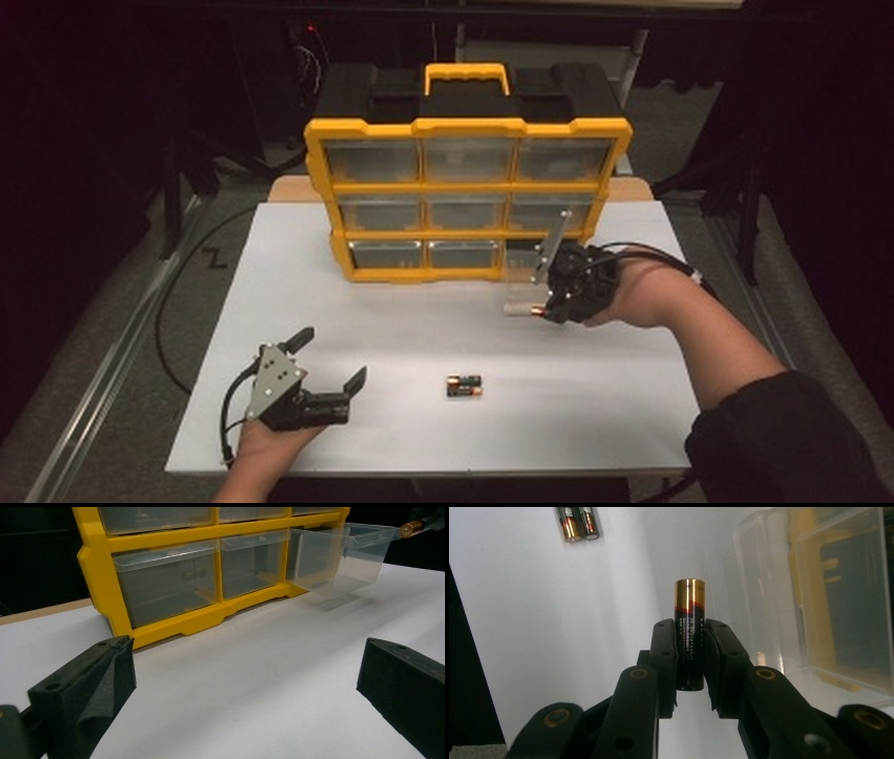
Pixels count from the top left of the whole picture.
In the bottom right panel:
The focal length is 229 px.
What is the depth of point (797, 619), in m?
0.230
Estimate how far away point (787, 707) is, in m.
0.056
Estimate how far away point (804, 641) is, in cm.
23.4
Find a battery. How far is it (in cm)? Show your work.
Pixel: (689, 633)
Endpoints: (676, 634), (703, 634)
Size in pixels = 703 − 676 = 27 px
Actual size ≈ 1.1 cm
Depth = focal length × actual size / size in pixels = 229 × 1.1 / 27 = 9.3 cm
